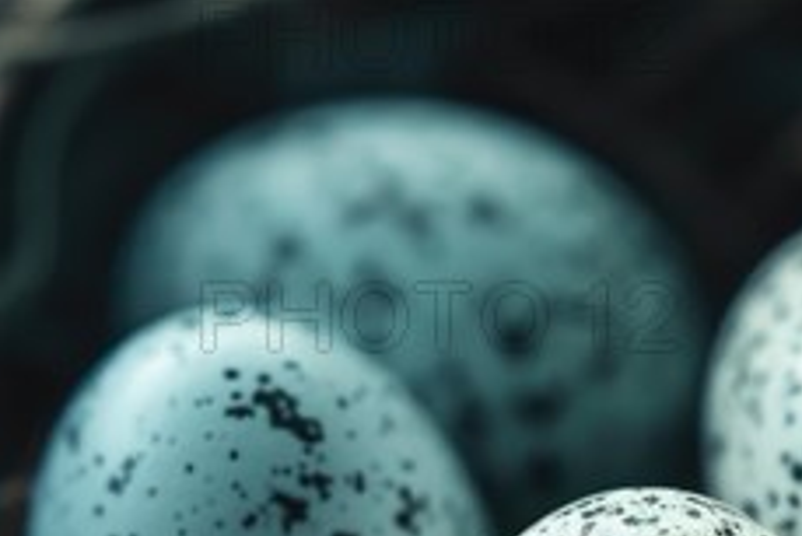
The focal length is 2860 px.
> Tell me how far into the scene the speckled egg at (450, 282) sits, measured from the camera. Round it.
That's 0.16m.
